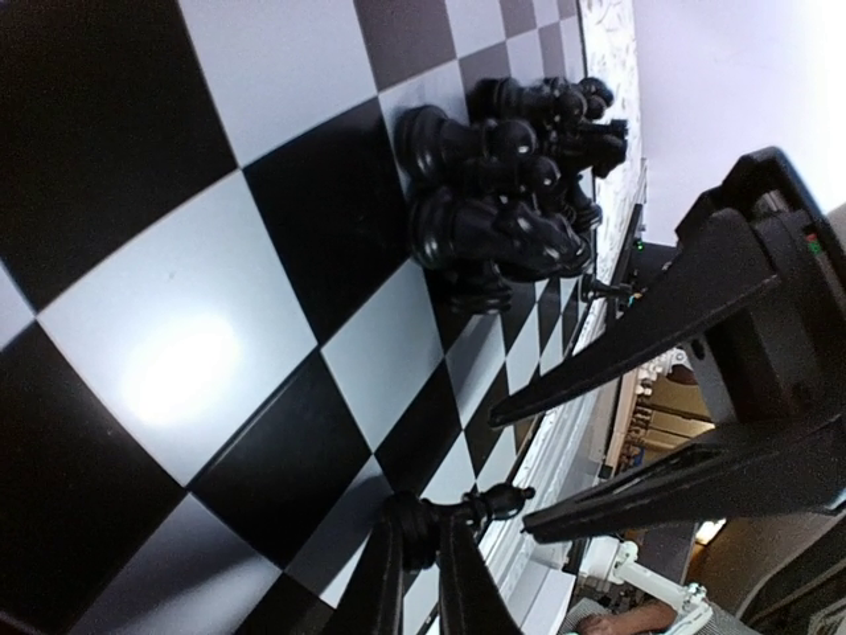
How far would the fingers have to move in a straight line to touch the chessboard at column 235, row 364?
Looks like 62mm.
